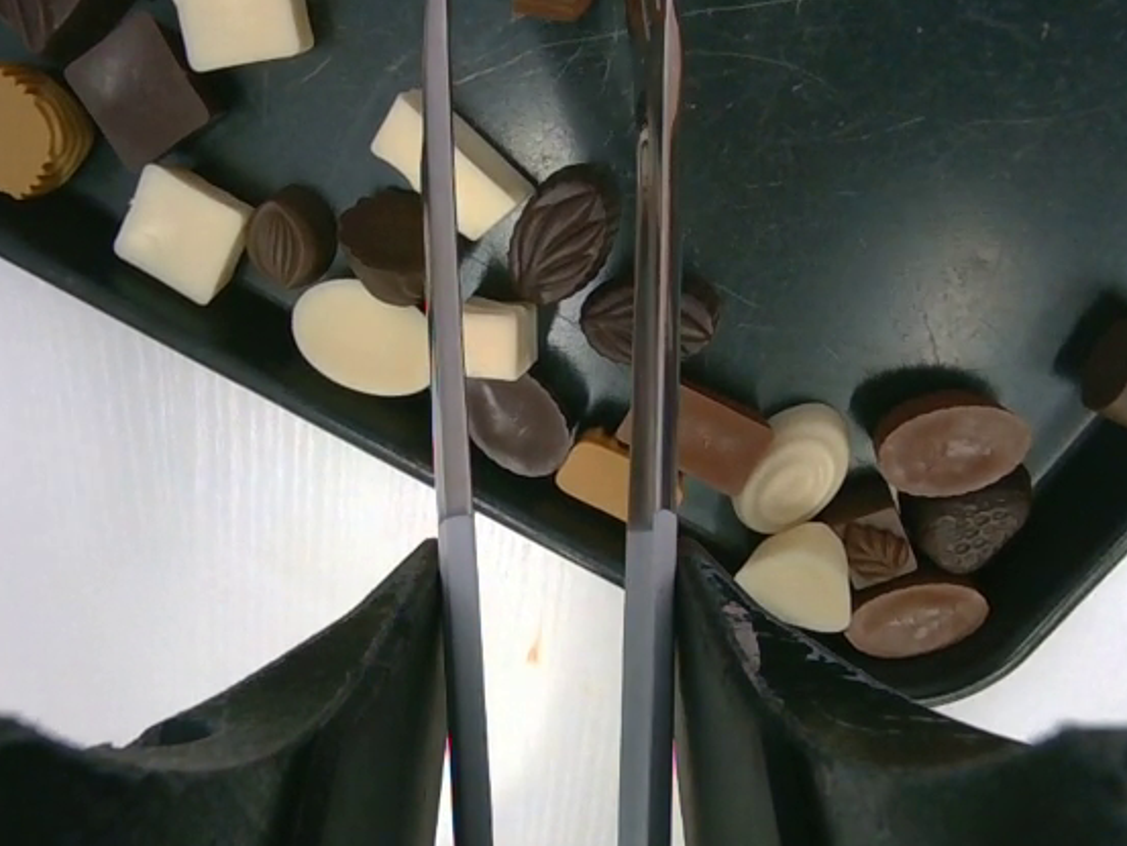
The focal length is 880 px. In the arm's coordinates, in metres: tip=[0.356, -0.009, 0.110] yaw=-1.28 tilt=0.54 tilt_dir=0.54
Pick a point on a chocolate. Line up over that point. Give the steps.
Chocolate: at (567, 227)
Where the gripper would land: (616, 387)
Gap right in the picture ≈ -0.011 m
Gap up in the picture ≈ 0.044 m
Picture right, in the arm's axes = (cos(yaw), sin(yaw)) = (cos(-1.28), sin(-1.28)) = (0.287, -0.958)
Picture up, in the arm's axes = (-sin(yaw), cos(yaw)) = (0.958, 0.287)
Move = gap right × picture right + gap up × picture up = -0.011 × (0.287, -0.958) + 0.044 × (0.958, 0.287) = (0.039, 0.023) m
New position = tip + move = (0.356, -0.009) + (0.039, 0.023) = (0.395, 0.014) m
Distance to move = √(0.039² + 0.023²) = 0.045 m
Lined up already (within 0.02 m)? 0.045 ≥ 0.02, so no
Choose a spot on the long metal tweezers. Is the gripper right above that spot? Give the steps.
Long metal tweezers: at (459, 571)
Where the gripper would land: (616, 387)
Gap right in the picture ≈ -0.013 m
Gap up in the picture ≈ 0.006 m (as if seen from straight overhead; perspective puts the point's pixel below the landing spot)
Picture right, in the arm's axes = (cos(yaw), sin(yaw)) = (cos(-1.28), sin(-1.28)) = (0.287, -0.958)
Picture up, in the arm's axes = (-sin(yaw), cos(yaw)) = (0.958, 0.287)
Move = gap right × picture right + gap up × picture up = -0.013 × (0.287, -0.958) + 0.006 × (0.958, 0.287) = (0.002, 0.014) m
New position = tip + move = (0.356, -0.009) + (0.002, 0.014) = (0.358, 0.005) m
Distance to move = √(0.002² + 0.014²) = 0.014 m
Lined up (within 0.02 m)? 0.014 < 0.02, so yes
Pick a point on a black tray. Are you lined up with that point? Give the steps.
Black tray: at (1017, 143)
Where the gripper would land: (616, 387)
Gap right in the picture ≈ 0.093 m
Gap up in the picture ≈ 0.063 m
Picture right, in the arm's axes = (cos(yaw), sin(yaw)) = (cos(-1.28), sin(-1.28)) = (0.287, -0.958)
Picture up, in the arm's axes = (-sin(yaw), cos(yaw)) = (0.958, 0.287)
Move = gap right × picture right + gap up × picture up = 0.093 × (0.287, -0.958) + 0.063 × (0.958, 0.287) = (0.087, -0.071) m
New position = tip + move = (0.356, -0.009) + (0.087, -0.071) = (0.443, -0.080) m
Distance to move = √(0.087² + (-0.071)²) = 0.112 m
Lined up (within 0.02 m)? 0.112 ≥ 0.02, so no
